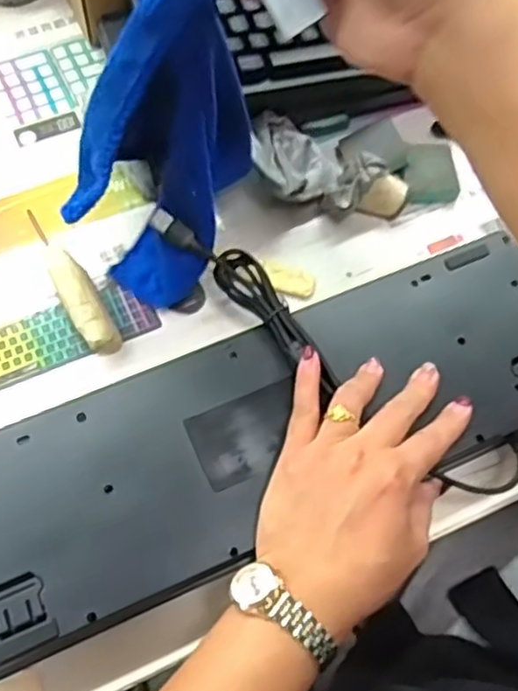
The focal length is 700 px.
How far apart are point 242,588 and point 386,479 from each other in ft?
0.31

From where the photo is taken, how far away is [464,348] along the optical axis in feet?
1.53

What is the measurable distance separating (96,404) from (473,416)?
0.779 feet

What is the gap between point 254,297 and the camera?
456 millimetres

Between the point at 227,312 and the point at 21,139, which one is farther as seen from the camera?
the point at 21,139

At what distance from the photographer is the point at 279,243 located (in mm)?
539

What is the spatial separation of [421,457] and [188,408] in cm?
14.3

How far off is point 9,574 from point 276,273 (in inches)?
10.53

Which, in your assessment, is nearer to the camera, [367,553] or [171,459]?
[367,553]

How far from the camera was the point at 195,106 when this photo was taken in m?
0.39

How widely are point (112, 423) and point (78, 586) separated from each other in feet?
0.32

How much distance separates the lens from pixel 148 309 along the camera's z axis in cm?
49.4

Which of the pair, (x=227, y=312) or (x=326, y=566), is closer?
(x=326, y=566)

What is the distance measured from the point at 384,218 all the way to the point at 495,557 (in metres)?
0.26

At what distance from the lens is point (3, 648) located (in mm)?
370

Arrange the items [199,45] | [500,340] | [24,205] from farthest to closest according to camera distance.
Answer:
[24,205] → [500,340] → [199,45]

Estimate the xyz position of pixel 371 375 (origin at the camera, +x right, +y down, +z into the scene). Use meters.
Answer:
(0.069, 0.019, 0.434)

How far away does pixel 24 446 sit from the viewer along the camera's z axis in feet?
1.37

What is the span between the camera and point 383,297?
1.595ft

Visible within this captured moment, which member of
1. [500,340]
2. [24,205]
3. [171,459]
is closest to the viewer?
[171,459]

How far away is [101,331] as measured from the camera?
462mm

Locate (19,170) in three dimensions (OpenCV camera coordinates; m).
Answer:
(-0.187, -0.137, 0.534)

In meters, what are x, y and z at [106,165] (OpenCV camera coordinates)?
(-0.086, -0.101, 0.387)
